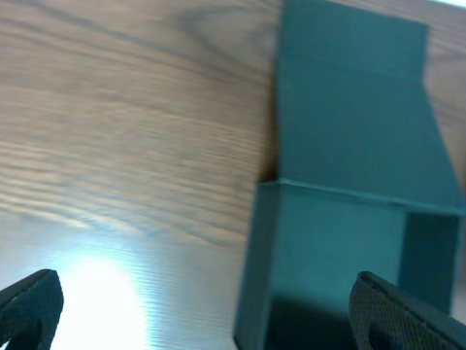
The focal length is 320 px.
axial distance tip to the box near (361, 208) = 261 mm
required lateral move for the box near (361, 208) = Right
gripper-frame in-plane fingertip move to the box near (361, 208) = Right: 196 mm and down: 135 mm
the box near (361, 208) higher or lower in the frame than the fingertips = Higher
